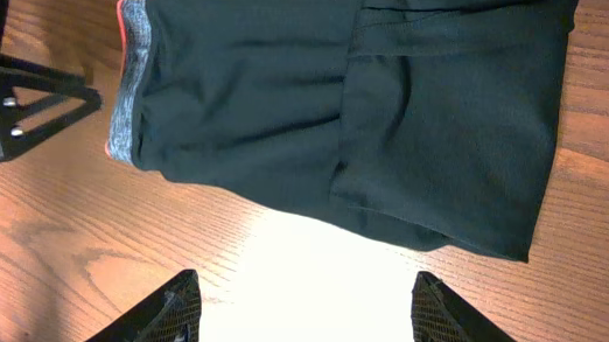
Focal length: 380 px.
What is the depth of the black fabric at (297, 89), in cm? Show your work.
Actual size ≈ 31.9 cm
Edges: (145, 74), (555, 115)
Size in pixels = sqrt((555 - 145)^2 + (115 - 74)^2) = 412 px
Distance from the camera = focal length * actual size / size in pixels = 380 * 31.9 / 412 = 29.4 cm
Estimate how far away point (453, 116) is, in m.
0.261
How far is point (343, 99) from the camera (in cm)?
27.5
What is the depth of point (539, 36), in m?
0.240
